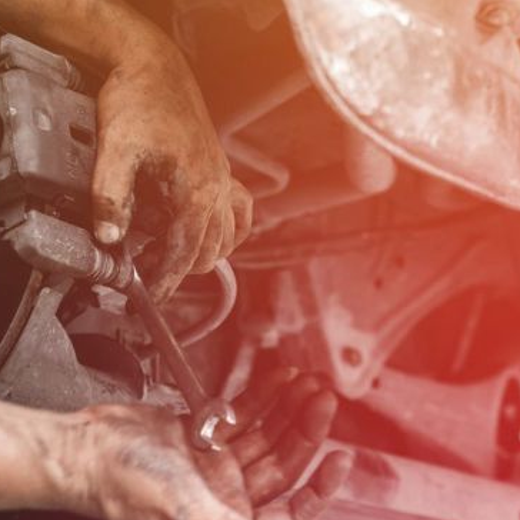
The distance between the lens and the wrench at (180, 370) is 33 in.
